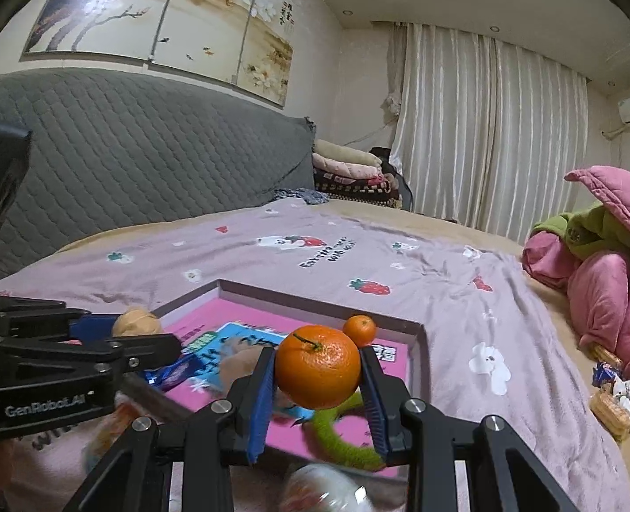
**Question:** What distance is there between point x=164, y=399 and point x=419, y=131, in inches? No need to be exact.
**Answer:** about 112 inches

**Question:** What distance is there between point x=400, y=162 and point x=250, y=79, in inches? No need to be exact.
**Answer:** about 66 inches

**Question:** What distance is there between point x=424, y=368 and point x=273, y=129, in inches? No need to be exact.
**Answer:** about 60 inches

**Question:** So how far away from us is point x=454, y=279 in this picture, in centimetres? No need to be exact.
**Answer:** about 57 centimetres

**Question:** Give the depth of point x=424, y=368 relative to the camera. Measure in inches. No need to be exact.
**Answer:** about 9 inches

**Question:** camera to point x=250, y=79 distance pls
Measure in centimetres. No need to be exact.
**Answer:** about 141 centimetres

